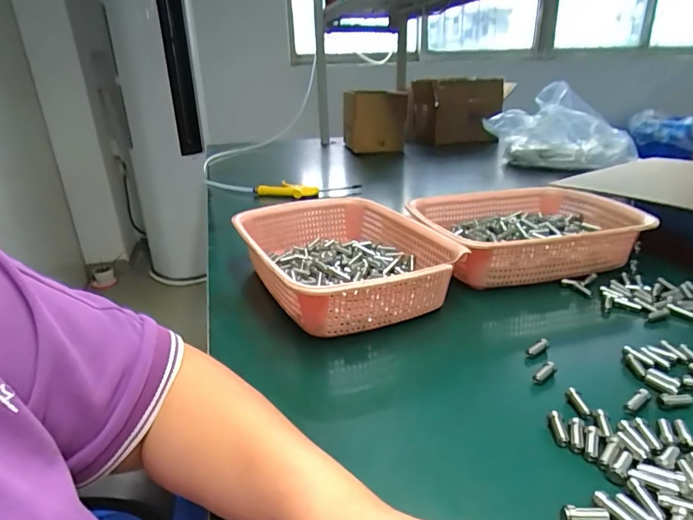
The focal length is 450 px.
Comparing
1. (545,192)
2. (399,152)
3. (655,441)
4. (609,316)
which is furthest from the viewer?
(399,152)

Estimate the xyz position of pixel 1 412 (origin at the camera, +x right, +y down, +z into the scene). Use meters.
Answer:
(-0.153, 0.067, 0.198)

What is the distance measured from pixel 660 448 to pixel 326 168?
1362 millimetres

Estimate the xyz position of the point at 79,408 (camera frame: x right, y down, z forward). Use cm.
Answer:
(-14.5, 8.0, 24.2)

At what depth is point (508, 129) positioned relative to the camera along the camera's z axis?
129.8 cm

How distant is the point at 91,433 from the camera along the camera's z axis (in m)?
0.249

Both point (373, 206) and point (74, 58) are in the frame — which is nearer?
point (373, 206)

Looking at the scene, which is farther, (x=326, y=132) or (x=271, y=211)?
(x=326, y=132)

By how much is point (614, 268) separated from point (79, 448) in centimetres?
61.4

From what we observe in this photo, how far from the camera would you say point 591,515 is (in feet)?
0.887

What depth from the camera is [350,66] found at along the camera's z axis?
243.2 centimetres

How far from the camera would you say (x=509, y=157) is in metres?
1.253

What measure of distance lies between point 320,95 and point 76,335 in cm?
177.6

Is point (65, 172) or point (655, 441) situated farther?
point (65, 172)

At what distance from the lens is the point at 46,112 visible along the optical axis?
84.84 inches

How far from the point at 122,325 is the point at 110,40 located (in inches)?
91.06

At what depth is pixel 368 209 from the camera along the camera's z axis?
0.680 m

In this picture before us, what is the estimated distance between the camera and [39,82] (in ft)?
7.094

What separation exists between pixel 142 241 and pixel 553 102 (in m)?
2.369

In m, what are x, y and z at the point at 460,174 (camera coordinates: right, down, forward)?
(0.339, -0.252, 1.325)

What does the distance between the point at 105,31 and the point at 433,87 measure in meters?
1.602

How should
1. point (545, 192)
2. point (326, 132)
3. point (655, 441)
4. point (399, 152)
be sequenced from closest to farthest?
point (655, 441) → point (545, 192) → point (399, 152) → point (326, 132)

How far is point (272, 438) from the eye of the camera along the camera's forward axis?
25.2cm
